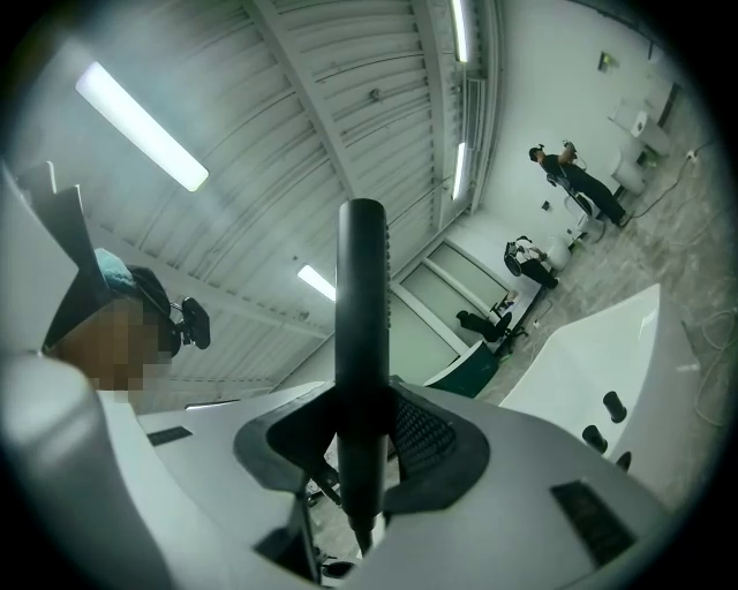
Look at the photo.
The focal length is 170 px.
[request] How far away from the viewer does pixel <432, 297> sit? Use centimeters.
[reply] Depth: 356.4 centimeters.
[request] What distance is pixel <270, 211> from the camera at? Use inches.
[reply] Pixel <270, 211> sits about 56.8 inches away.
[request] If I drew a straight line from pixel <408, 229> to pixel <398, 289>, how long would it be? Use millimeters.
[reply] Looks like 1285 millimeters.
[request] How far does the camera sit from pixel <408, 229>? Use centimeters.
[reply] 321.8 centimeters.
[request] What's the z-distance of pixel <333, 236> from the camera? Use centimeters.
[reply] Estimated at 219.5 centimeters.
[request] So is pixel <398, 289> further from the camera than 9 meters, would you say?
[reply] No
